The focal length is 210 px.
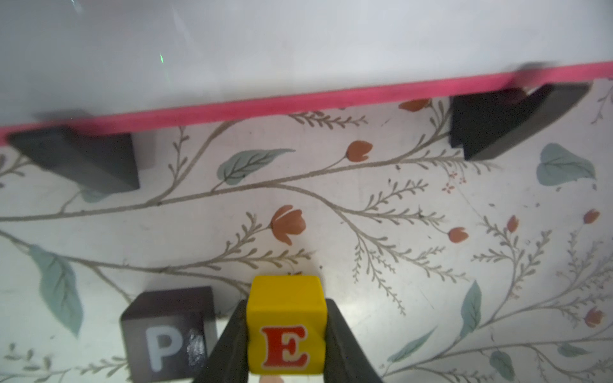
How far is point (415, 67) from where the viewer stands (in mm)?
72

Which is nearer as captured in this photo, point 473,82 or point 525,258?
point 473,82

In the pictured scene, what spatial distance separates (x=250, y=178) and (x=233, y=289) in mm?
49

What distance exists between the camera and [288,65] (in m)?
0.069

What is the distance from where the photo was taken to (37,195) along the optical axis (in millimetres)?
90

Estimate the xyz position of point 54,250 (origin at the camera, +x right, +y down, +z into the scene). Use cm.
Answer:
(-10.4, 2.5, 9.4)

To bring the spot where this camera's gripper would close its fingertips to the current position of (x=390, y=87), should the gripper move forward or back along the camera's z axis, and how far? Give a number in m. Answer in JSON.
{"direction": "back", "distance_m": 0.027}

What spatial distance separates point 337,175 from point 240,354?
2.89 inches

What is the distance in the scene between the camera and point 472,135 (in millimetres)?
85

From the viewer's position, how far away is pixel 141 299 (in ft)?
0.300

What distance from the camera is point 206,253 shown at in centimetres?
9.7

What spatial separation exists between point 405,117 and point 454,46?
3.1 centimetres

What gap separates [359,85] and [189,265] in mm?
99

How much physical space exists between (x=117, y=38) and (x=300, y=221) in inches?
3.34

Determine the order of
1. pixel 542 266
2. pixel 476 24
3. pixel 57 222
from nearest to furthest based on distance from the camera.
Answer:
1. pixel 476 24
2. pixel 57 222
3. pixel 542 266

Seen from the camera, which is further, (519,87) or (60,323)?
(60,323)

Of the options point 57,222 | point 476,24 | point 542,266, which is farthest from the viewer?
point 542,266

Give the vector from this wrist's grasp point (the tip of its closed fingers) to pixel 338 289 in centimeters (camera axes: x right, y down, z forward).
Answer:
(2.2, -0.5, 0.9)

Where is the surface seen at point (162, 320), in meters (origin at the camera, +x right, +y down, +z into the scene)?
(-0.050, 0.047, 0.083)

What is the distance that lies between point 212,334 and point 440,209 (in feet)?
0.388

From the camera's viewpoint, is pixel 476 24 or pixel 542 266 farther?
pixel 542 266

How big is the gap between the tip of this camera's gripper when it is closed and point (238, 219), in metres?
0.045

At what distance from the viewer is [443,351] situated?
116 mm

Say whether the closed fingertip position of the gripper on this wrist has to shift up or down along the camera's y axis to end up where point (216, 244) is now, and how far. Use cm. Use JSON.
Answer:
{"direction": "up", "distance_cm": 2.8}

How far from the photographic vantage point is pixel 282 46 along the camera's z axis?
64 mm

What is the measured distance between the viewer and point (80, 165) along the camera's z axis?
0.209ft

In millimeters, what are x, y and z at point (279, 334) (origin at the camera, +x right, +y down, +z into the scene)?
(-4, 49, 78)
